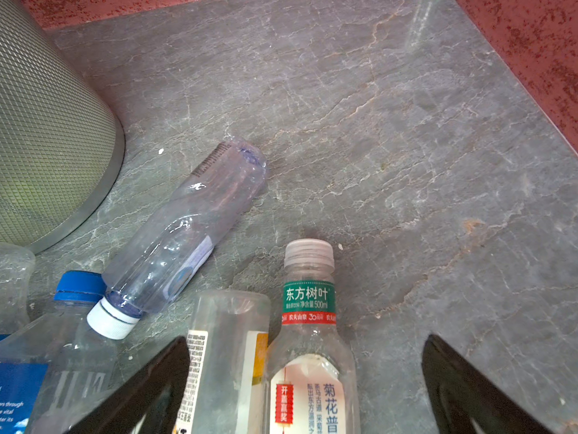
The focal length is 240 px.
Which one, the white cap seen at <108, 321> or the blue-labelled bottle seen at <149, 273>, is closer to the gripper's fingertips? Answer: the blue-labelled bottle
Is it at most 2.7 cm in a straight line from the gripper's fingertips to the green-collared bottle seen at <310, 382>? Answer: no
